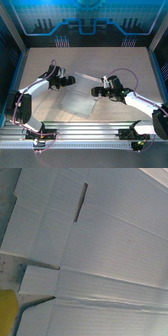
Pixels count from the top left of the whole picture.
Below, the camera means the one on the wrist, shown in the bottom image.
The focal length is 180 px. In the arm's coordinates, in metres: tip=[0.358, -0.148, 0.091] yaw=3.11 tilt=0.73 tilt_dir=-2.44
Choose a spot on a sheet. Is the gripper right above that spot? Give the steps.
Sheet: at (127, 232)
Spot straight below the gripper: (55, 272)
Offset right in the picture: about 0.084 m
Offset up in the picture: about 0.038 m
Picture right, in the arm's axes = (cos(yaw), sin(yaw)) = (cos(3.11), sin(3.11)) = (-1.000, 0.032)
Picture up, in the arm's axes = (-sin(yaw), cos(yaw)) = (-0.032, -1.000)
Move = offset right * picture right + offset up * picture up = 0.084 * (-1.000, 0.032) + 0.038 * (-0.032, -1.000) = (-0.085, -0.035) m
Goal = tip + move = (0.358, -0.148) + (-0.085, -0.035) = (0.273, -0.183) m
Distance to move = sqrt((-0.085)^2 + (-0.035)^2) = 0.092 m
Lined up (within 0.02 m)? 0.092 >= 0.02, so no
